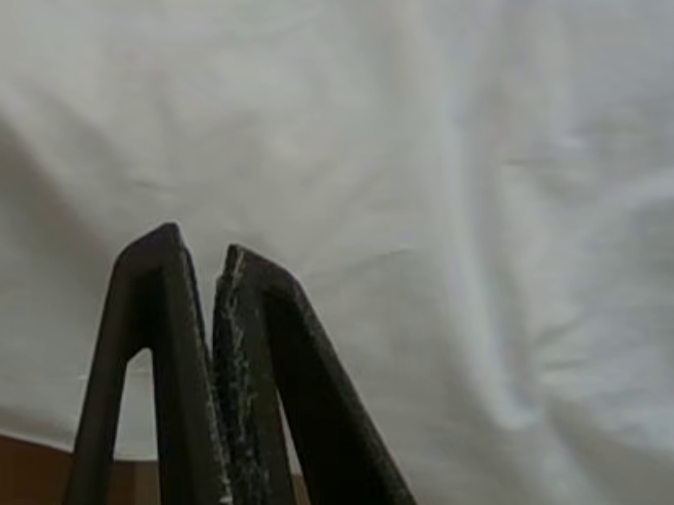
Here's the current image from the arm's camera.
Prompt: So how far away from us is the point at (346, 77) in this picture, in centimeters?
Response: 43.0 centimeters

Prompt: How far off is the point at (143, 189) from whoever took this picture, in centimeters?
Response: 41.8 centimeters

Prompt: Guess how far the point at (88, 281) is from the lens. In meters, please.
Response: 0.449 meters

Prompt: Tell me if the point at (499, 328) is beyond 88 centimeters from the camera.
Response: No

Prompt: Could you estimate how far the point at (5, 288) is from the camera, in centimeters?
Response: 46.2 centimeters

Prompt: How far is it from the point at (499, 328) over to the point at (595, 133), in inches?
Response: 3.4 inches

